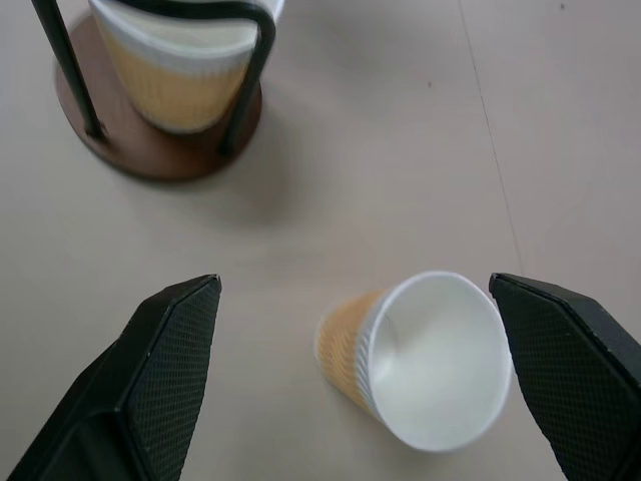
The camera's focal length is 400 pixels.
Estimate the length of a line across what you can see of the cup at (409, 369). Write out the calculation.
Actual size ≈ 6.9 cm
Opposite edges: (373, 415), (477, 286)
Size in the image = √((477 - 373)² + (415 - 286)²) = 166 px
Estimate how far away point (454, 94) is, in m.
0.30
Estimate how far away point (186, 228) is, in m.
0.21
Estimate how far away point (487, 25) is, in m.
0.33
